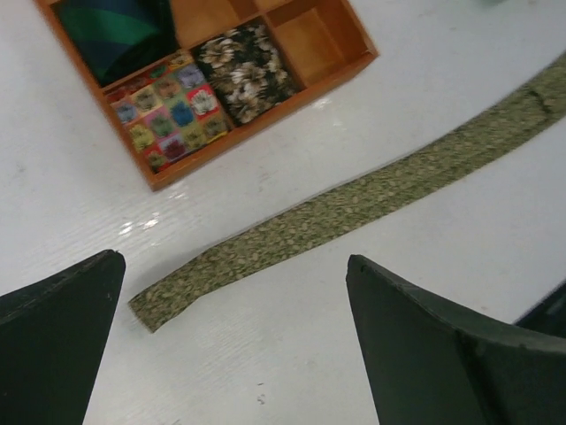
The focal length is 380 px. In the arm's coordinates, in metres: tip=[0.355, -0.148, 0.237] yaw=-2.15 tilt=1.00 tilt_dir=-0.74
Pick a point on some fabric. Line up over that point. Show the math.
Fabric: pixel (238, 57)
Where the gripper would land: (185, 256)
Gap right in the picture ≈ 0.033 m
Gap up in the picture ≈ 0.165 m
Picture right, in the arm's axes = (cos(yaw), sin(yaw)) = (cos(-2.15), sin(-2.15)) = (-0.547, -0.837)
Picture up, in the arm's axes = (-sin(yaw), cos(yaw)) = (0.837, -0.547)
Move = gap right · picture right + gap up · picture up = 0.033 · (-0.547, -0.837) + 0.165 · (0.837, -0.547) = (0.120, -0.118) m
New position = tip + move = (0.355, -0.148) + (0.120, -0.118) = (0.475, -0.266) m
Distance to move = √(0.120² + (-0.118)²) = 0.168 m
Lined up to begin with (within 0.02 m)? 0.168 ≥ 0.02, so no
